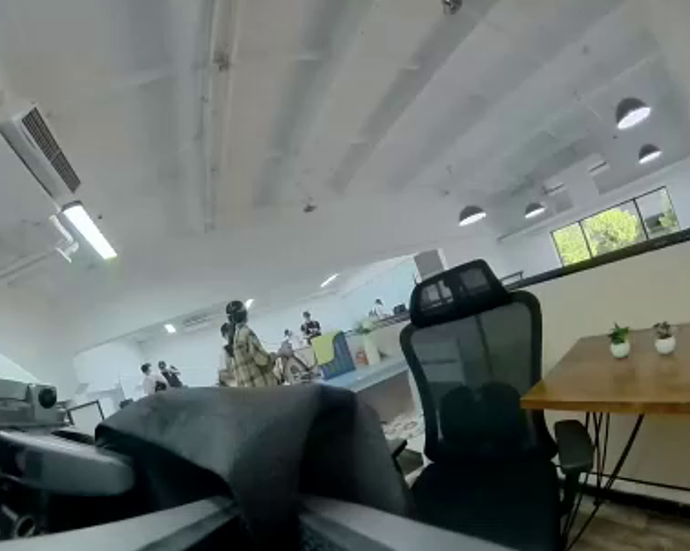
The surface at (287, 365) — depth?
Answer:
Approximately 2.188 metres.
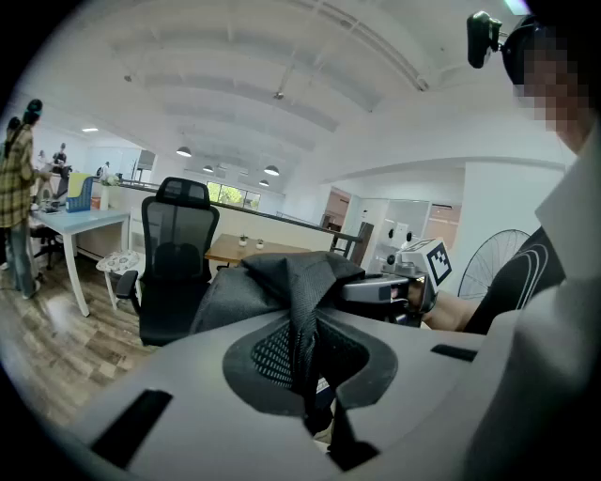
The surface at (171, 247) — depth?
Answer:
Approximately 0.743 metres.
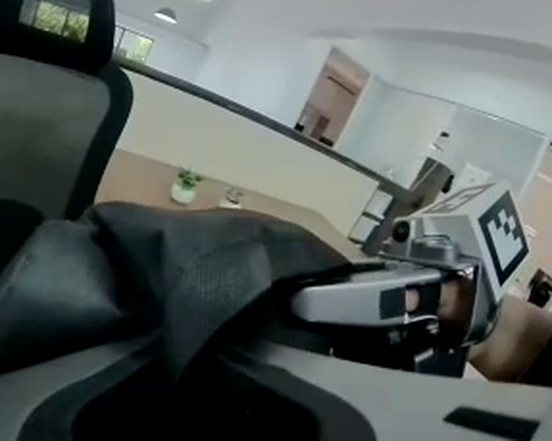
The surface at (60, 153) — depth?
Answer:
Approximately 0.416 metres.
